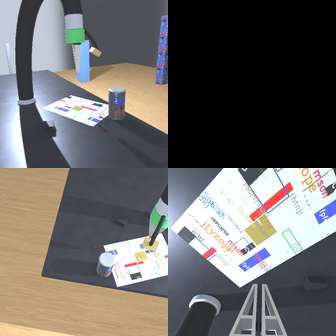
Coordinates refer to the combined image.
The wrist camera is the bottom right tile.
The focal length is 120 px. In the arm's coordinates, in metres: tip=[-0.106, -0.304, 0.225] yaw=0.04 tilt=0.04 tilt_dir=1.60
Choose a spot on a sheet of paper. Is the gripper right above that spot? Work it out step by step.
Sheet of paper: at (263, 215)
Going straight down, the gripper lands at: (261, 226)
Error right in the image ≈ 0.002 m
Error up in the image ≈ 0.023 m
Image right, in the arm's axes = (cos(yaw), sin(yaw)) = (cos(0.04), sin(0.04)) = (0.999, 0.040)
Image up, in the arm's axes = (-sin(yaw), cos(yaw)) = (-0.040, 0.999)
Move = error right · image right + error up · image up = 0.002 · (0.999, 0.040) + 0.023 · (-0.040, 0.999) = (0.001, 0.023) m
Target = tip + move = (-0.106, -0.304) + (0.001, 0.023) = (-0.105, -0.281) m
Distance to move = √(0.001² + 0.023²) = 0.023 m
Lined up (within 0.02 m)? 0.023 ≥ 0.02, so no
